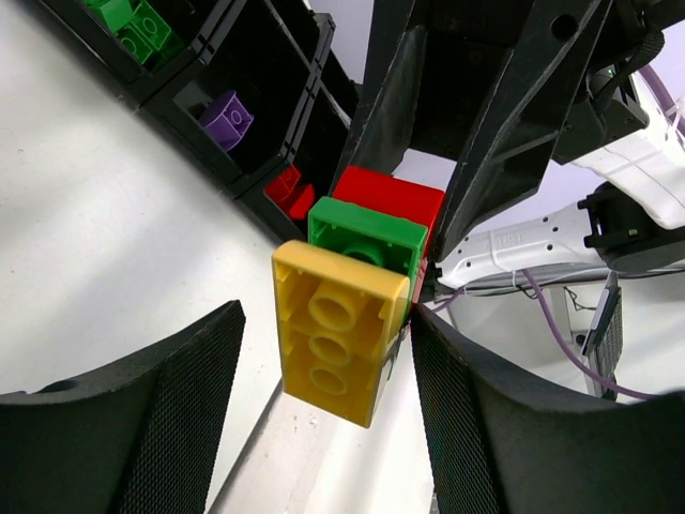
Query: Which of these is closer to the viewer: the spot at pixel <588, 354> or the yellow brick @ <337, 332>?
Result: the yellow brick @ <337, 332>
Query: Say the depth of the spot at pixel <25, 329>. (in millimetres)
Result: 272 mm
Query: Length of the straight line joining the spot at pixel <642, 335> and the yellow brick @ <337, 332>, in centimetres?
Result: 115.6 cm
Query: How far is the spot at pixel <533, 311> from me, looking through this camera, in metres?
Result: 1.057 m
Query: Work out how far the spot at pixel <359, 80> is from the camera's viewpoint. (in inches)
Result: 30.0 in
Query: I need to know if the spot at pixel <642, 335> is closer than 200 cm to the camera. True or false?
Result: true
